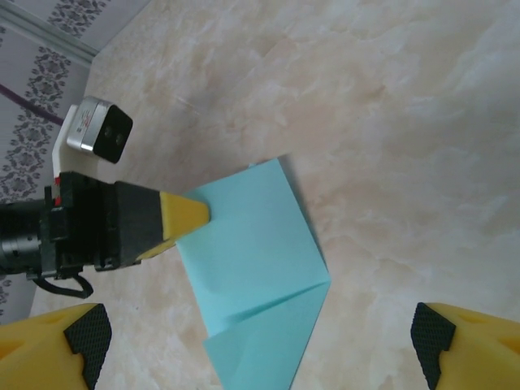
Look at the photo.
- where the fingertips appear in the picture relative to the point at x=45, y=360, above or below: above
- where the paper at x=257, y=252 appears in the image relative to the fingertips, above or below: above
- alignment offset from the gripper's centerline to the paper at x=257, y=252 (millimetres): left by 2, down by 66
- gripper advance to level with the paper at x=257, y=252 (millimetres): 127
